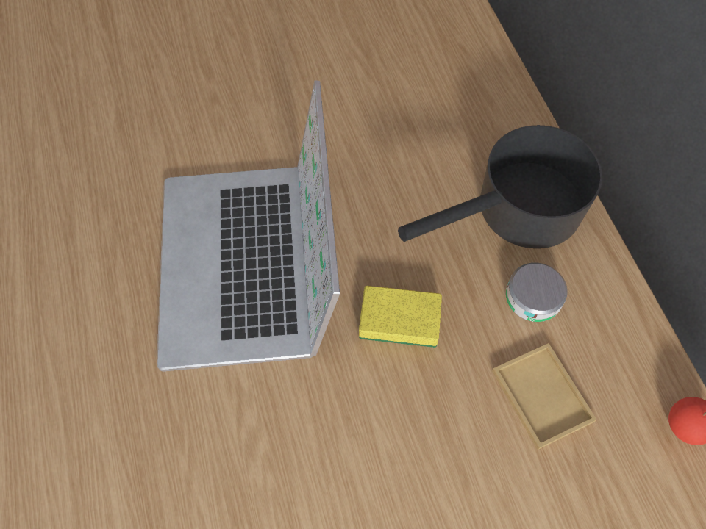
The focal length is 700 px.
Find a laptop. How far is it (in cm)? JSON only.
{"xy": [248, 261], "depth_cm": 107.3}
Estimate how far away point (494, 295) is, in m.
1.056
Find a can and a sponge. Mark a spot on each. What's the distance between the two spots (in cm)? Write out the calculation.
Can: pixel (536, 292), depth ~ 101.9 cm
Sponge: pixel (400, 316), depth ~ 100.9 cm
Difference across the image ~ 20.2 cm
Depth difference = 101.9 - 100.9 = 1.0 cm
Total distance = sqrt(difference across the image**2 + depth difference**2) = sqrt(20.2**2 + 1.0**2) = 20.2 cm
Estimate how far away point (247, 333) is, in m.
1.017
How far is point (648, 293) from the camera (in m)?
1.055
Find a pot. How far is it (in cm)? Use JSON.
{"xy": [531, 184], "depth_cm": 114.4}
